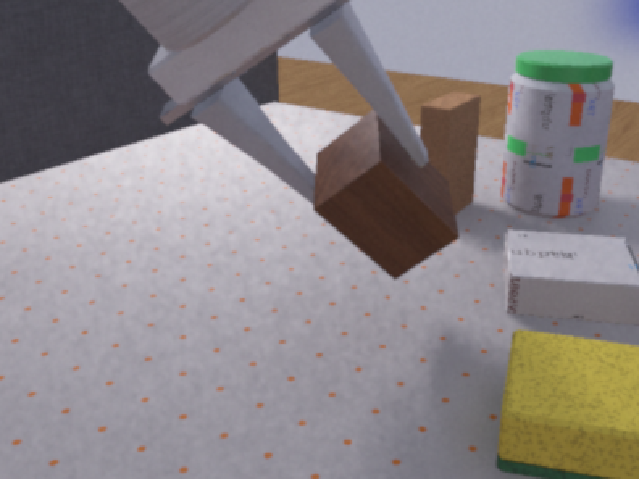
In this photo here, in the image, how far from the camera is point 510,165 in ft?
1.881

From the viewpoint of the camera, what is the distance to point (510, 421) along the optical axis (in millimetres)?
294

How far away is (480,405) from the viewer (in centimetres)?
34.9

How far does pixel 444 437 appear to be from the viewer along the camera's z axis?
1.078 feet

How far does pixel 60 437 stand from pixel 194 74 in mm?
181

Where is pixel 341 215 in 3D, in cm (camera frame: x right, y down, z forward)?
(1.2, -1.3, 37.9)

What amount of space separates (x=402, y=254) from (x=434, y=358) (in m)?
0.061

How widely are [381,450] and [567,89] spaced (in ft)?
1.090

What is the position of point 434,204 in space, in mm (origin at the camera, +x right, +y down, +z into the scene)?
(65, -20, 387)

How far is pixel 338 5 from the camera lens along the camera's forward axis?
1.075ft

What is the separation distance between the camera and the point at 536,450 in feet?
0.970

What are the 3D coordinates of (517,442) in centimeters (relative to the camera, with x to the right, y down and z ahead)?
(8.5, 8.7, 29.7)

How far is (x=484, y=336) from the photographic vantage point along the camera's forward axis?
16.01 inches

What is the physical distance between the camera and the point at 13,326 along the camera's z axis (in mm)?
433

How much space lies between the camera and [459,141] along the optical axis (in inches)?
21.55
